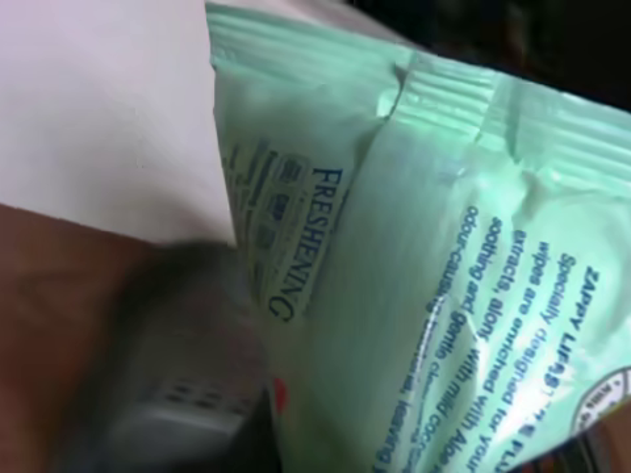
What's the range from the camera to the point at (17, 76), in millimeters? Approx. 390 mm
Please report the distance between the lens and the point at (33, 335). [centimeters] Approx. 45.5 cm
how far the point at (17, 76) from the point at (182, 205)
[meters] Approx. 0.214 m
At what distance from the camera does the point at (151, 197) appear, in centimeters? Approx. 52.7 cm
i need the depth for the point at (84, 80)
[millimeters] Approx. 397 mm
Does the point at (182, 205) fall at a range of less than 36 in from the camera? Yes
